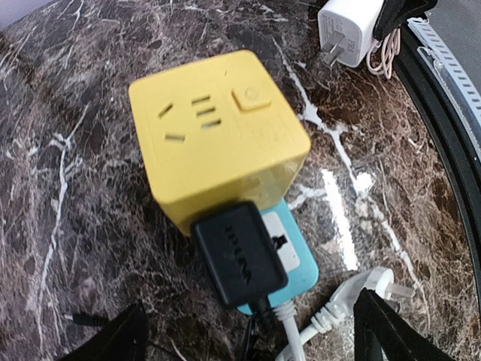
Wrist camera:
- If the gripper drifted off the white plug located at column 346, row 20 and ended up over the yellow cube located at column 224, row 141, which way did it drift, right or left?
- left
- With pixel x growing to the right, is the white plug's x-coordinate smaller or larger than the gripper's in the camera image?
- larger
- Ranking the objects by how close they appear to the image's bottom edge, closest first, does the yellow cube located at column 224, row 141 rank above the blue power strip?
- no
